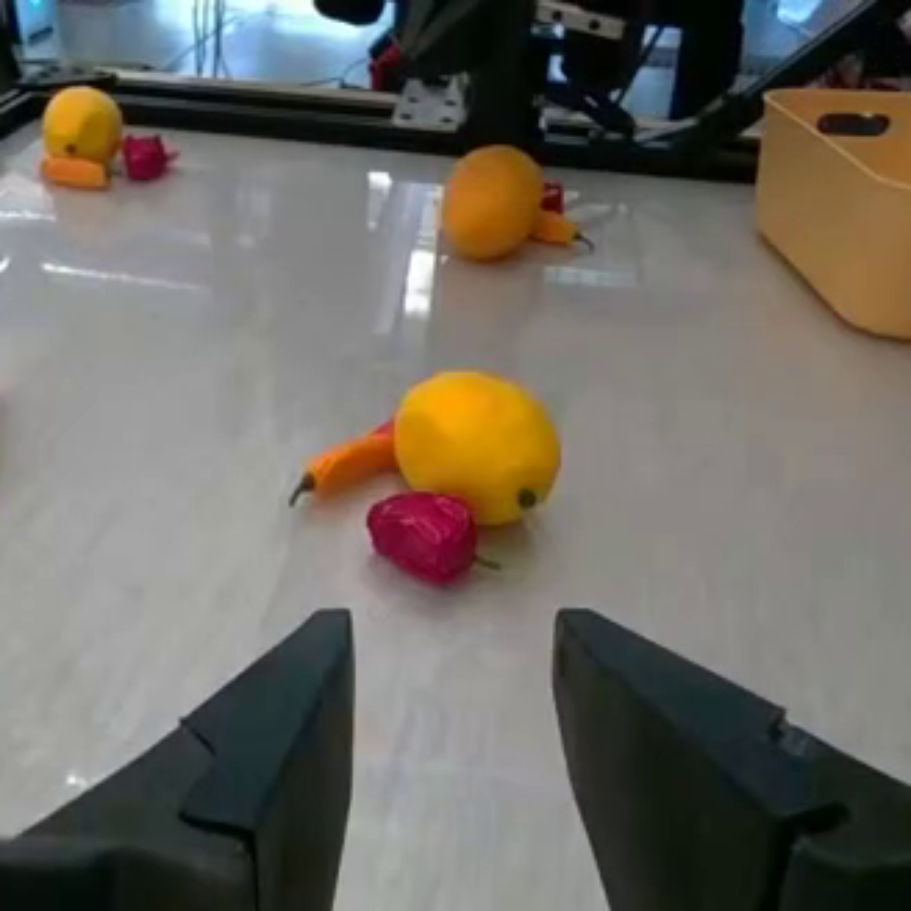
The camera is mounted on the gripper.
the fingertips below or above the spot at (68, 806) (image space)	Above.
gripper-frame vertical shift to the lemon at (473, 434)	Down 0.024 m.
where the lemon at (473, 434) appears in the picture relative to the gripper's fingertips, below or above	Above.
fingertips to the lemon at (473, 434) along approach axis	0.195 m.
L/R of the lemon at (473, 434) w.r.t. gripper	Right.
